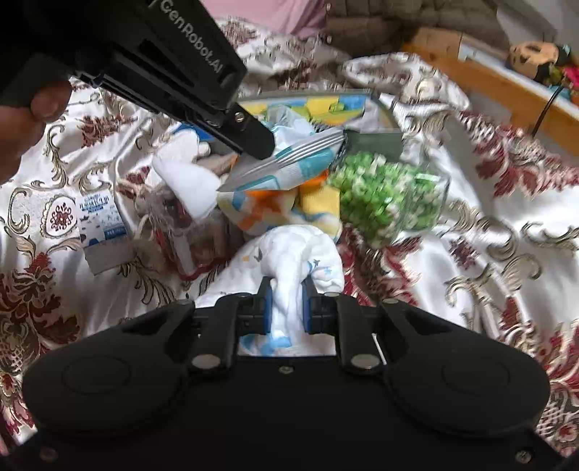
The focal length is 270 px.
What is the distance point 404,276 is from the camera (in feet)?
0.785

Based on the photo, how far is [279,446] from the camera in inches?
1.29

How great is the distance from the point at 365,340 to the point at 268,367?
27 millimetres

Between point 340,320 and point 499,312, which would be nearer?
point 340,320

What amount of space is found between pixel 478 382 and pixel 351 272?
0.217 meters

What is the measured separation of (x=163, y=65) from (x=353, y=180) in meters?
0.240

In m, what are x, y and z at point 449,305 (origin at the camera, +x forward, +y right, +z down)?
(0.208, 0.147, 0.078)

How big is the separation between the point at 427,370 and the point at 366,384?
0.014m

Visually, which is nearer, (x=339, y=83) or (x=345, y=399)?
(x=345, y=399)

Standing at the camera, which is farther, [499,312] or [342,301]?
[499,312]

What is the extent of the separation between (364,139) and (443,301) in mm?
232

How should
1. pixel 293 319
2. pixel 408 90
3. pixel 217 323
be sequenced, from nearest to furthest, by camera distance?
1. pixel 217 323
2. pixel 293 319
3. pixel 408 90

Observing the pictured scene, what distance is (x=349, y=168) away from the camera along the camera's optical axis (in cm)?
31.0

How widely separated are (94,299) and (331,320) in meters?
0.263

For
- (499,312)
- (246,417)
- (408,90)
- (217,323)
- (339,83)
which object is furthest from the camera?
(339,83)

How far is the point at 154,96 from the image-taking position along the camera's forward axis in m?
0.130

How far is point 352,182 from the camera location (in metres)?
0.298

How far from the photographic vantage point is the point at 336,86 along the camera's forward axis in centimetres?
67.6

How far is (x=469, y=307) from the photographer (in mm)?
208

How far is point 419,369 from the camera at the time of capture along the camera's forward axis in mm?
47

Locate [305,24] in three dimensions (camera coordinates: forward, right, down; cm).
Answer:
(92.9, 6.4, -84.6)

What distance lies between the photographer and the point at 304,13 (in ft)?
2.932

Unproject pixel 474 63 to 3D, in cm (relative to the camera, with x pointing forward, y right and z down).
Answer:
(44.1, 43.9, -37.5)
